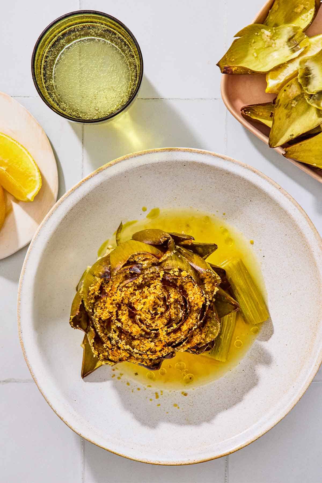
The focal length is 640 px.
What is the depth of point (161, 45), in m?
0.493
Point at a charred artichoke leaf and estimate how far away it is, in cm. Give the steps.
Pixel: (263, 48)
Edges: (216, 64), (305, 35)
Apparent span = sqrt((305 - 216)^2 + (64 - 35)^2) = 94 px
Real span ≈ 6.5 cm
Depth = focal length * real span / apparent span = 640 * 6.5 / 94 = 44.3 cm
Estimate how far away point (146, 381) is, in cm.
48.6
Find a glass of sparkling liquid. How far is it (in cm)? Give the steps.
Pixel: (87, 66)
Edges: (54, 21), (120, 111)
Apparent span = sqrt((120 - 54)^2 + (111 - 21)^2) = 112 px
Real span ≈ 8.1 cm
Depth = focal length * real span / apparent span = 640 * 8.1 / 112 = 46.3 cm
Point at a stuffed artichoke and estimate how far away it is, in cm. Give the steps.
Pixel: (149, 300)
Edges: (74, 328), (222, 268)
Apparent span = sqrt((222 - 74)^2 + (328 - 268)^2) = 160 px
Real span ≈ 10.4 cm
Depth = focal length * real span / apparent span = 640 * 10.4 / 160 = 41.6 cm
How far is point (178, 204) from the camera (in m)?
0.484
